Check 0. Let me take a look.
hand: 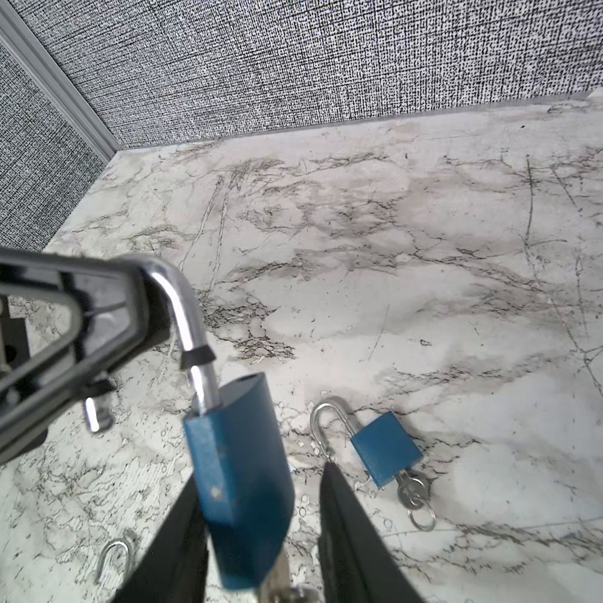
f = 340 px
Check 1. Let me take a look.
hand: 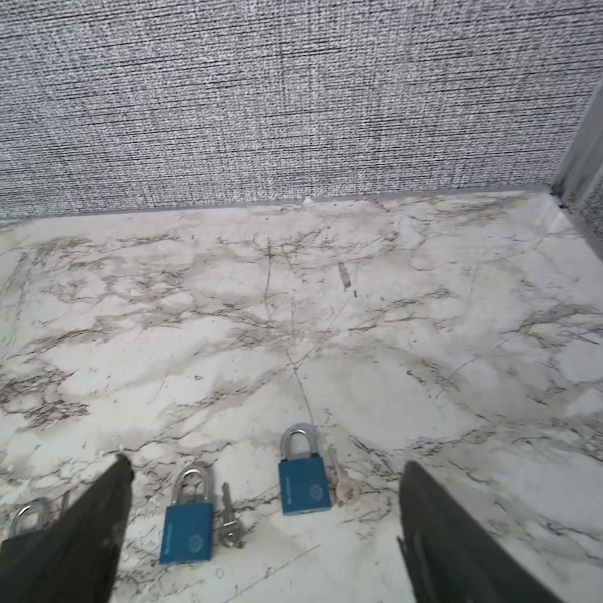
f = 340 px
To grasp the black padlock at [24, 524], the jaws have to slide left.
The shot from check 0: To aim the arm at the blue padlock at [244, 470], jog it 0.4 cm to the left and 2.1 cm up.
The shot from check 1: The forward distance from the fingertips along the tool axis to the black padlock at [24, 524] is 10.9 cm.
